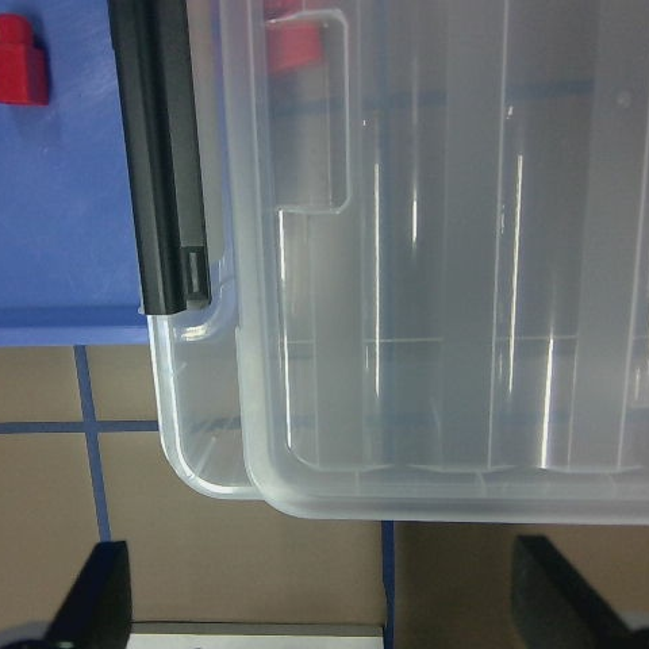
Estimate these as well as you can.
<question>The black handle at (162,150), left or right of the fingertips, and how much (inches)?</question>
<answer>left: 2.2 inches</answer>
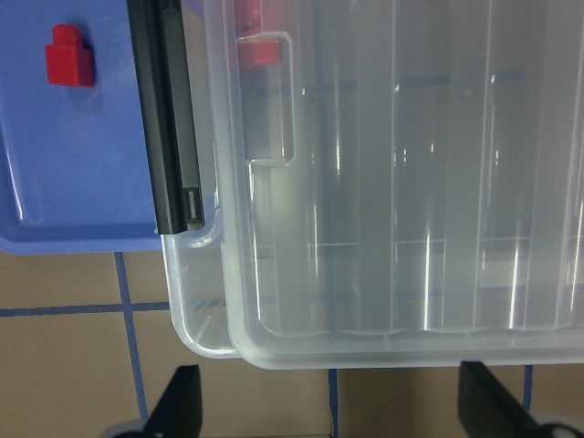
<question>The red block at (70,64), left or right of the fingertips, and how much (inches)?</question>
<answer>left: 9.0 inches</answer>
